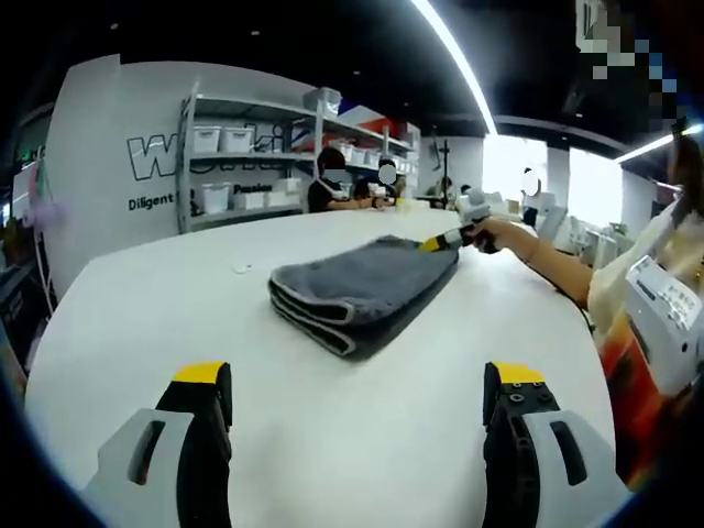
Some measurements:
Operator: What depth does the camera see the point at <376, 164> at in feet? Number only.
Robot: 12
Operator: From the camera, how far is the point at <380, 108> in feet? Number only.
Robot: 13
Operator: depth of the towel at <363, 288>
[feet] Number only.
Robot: 1
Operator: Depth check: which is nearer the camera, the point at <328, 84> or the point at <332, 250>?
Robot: point at <332, 250>
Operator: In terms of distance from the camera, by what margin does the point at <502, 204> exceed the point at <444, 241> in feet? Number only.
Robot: 9
